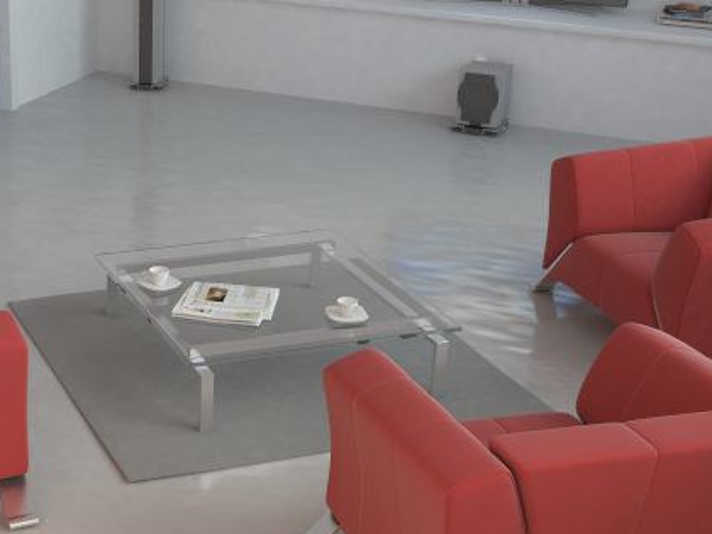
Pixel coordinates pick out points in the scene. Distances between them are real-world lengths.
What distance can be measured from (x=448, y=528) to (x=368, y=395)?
59 cm

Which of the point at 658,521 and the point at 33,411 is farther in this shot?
the point at 33,411

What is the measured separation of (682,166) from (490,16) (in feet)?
9.73

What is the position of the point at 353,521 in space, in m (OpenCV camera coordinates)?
(-0.01, 0.77, 4.53)

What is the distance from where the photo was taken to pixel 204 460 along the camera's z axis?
5.22m

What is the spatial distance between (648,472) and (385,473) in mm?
703

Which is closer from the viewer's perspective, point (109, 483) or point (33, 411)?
point (109, 483)

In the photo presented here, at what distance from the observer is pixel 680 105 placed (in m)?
9.24

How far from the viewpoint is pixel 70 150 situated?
864 cm

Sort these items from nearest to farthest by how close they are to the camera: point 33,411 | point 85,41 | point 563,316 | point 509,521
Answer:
point 509,521, point 33,411, point 563,316, point 85,41

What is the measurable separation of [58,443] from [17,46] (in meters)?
4.65

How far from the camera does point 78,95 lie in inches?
384

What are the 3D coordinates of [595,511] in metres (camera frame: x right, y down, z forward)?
(0.62, 0.63, 3.97)

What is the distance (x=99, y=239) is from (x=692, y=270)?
2.90m

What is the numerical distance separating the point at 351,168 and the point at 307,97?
1.55 metres

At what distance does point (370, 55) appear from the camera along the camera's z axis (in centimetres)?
975

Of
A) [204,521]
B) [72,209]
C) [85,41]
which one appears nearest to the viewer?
[204,521]

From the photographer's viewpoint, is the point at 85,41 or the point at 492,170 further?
the point at 85,41

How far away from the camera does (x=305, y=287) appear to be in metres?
6.04

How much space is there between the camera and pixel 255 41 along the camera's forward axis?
32.7 ft

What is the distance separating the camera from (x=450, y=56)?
9592 mm

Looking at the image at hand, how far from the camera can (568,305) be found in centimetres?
682

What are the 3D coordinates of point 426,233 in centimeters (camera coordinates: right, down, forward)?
(34, -16, 762)
